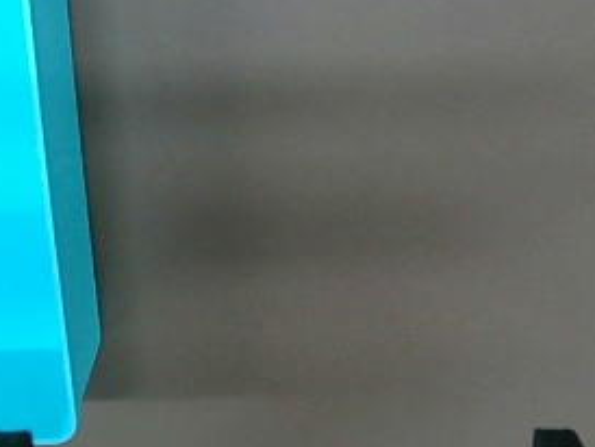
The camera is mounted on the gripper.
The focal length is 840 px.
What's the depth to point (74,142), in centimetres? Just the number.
54.9

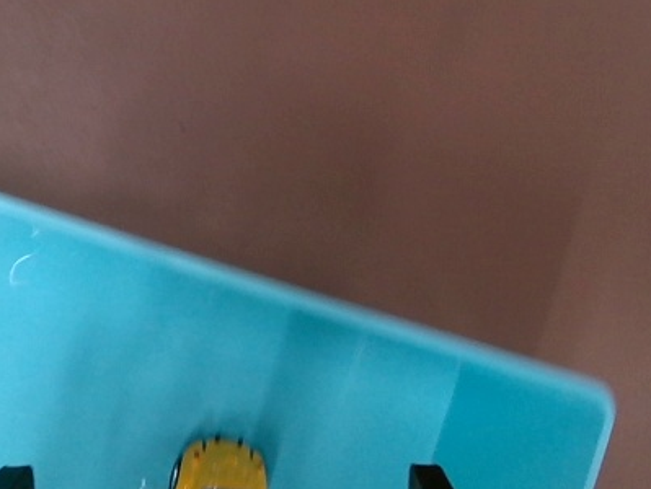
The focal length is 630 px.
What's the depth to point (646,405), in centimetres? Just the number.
40.4

